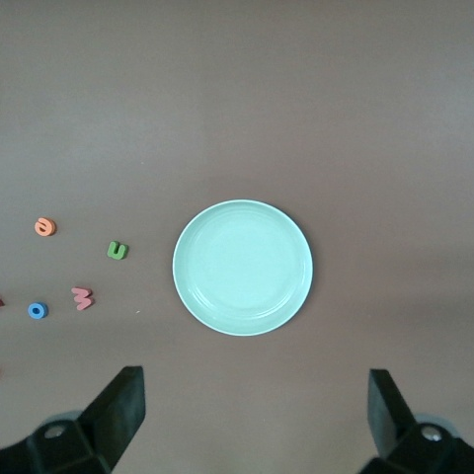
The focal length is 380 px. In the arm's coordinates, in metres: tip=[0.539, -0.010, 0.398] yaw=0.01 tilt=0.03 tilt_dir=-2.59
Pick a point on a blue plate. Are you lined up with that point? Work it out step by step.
Blue plate: at (241, 259)
Going straight down, the gripper lands at: (282, 243)
Offset right in the image ≈ -0.060 m
Offset up in the image ≈ -0.022 m
Image right, in the arm's axes = (cos(yaw), sin(yaw)) = (cos(0.01), sin(0.01)) = (1.000, 0.010)
Image up, in the arm's axes = (-sin(yaw), cos(yaw)) = (-0.010, 1.000)
Move = offset right · image right + offset up · image up = -0.060 · (1.000, 0.010) + (-0.022) · (-0.010, 1.000) = (-0.060, -0.023) m
New position = tip + move = (0.539, -0.010) + (-0.060, -0.023) = (0.479, -0.033) m
Distance to move = √((-0.060)² + (-0.023)²) = 0.064 m
Lined up (within 0.02 m)? 0.064 ≥ 0.02, so no
